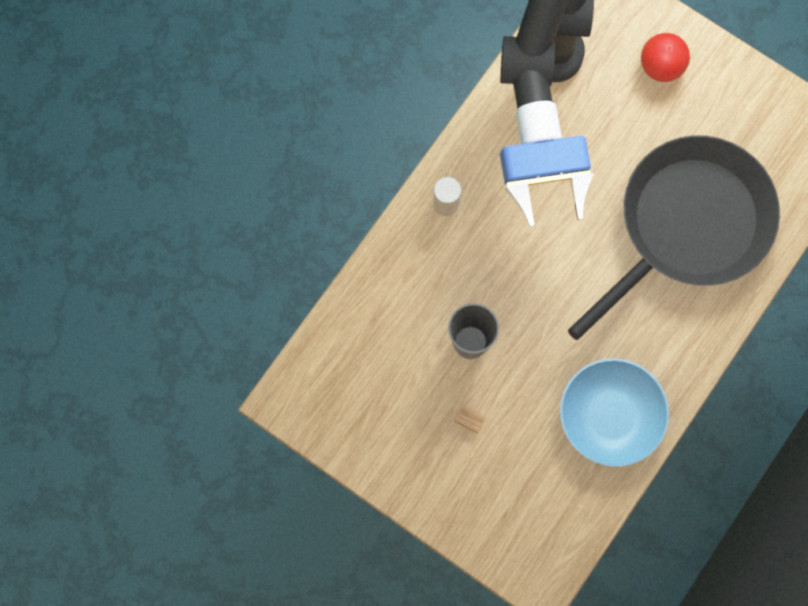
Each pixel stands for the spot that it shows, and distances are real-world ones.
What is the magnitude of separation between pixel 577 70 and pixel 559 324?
412mm

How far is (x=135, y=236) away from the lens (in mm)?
2925

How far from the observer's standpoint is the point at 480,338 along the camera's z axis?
2.19 m

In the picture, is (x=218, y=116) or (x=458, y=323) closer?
(x=458, y=323)

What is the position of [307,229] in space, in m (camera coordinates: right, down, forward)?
(-0.198, -0.151, 2.927)

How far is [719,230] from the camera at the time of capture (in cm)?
222.2

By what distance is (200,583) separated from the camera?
277.6 cm

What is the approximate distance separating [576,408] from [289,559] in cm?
86.2

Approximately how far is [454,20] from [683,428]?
47.58 inches

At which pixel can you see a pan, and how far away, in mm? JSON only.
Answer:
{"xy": [694, 217], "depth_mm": 2227}

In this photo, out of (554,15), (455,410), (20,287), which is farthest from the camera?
(20,287)

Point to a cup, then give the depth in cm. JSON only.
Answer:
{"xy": [473, 330], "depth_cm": 219.0}

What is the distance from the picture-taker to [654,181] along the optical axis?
7.347 ft

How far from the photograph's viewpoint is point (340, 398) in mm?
2173

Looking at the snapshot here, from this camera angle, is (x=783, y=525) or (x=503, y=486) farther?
(x=783, y=525)

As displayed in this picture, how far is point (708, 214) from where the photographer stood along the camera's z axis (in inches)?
87.71

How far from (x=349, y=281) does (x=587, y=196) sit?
396mm

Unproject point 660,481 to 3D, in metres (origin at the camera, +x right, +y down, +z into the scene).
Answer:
(0.505, 0.352, 2.814)

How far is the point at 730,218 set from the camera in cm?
222.6
